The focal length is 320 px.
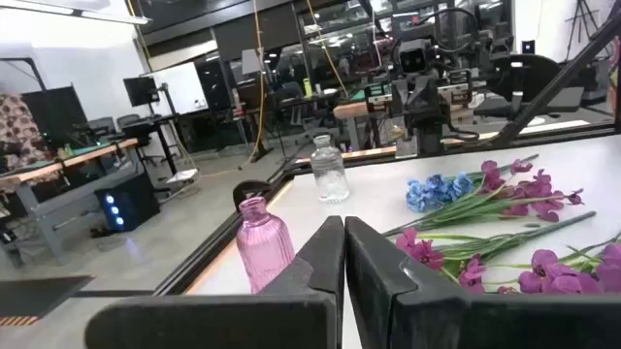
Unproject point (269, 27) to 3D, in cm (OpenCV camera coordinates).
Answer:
(-67.6, -228.3, 476.0)

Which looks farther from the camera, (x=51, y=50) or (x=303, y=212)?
(x=51, y=50)

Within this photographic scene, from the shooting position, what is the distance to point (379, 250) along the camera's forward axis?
79mm

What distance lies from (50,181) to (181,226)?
1303 mm

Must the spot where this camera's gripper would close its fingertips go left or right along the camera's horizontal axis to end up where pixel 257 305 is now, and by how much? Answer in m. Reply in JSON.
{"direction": "left", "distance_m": 0.016}

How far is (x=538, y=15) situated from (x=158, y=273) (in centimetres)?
531.2

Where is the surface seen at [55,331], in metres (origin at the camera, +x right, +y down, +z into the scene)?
(-1.577, 0.940, 1.901)

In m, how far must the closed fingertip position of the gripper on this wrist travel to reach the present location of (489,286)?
0.294

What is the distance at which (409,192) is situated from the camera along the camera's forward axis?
1.715 ft

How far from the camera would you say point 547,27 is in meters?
4.121

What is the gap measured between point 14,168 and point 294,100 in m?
3.215

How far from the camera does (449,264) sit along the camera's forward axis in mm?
342

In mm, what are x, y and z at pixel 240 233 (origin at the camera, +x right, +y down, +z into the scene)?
(-83, 63, 356)

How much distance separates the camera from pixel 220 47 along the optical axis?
4.968 meters

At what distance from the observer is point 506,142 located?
2.193ft

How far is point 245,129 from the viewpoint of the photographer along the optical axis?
532.3 centimetres

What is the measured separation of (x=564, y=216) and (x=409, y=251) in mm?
244

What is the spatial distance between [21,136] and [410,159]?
159.82 inches

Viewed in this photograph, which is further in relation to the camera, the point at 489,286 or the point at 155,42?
the point at 155,42

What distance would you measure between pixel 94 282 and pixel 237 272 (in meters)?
2.558

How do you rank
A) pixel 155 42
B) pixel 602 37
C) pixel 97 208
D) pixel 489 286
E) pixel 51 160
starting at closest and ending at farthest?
pixel 489 286 → pixel 602 37 → pixel 51 160 → pixel 97 208 → pixel 155 42

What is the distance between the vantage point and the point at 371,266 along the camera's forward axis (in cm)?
7.2

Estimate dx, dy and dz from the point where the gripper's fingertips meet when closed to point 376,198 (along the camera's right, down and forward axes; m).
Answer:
(0.109, 0.020, 0.485)

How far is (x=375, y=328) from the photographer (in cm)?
7.1

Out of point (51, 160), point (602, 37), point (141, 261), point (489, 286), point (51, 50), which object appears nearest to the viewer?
point (489, 286)

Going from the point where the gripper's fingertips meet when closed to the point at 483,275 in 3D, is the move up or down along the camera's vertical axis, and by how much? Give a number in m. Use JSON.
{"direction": "down", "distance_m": 0.089}

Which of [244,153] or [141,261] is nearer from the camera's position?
[141,261]
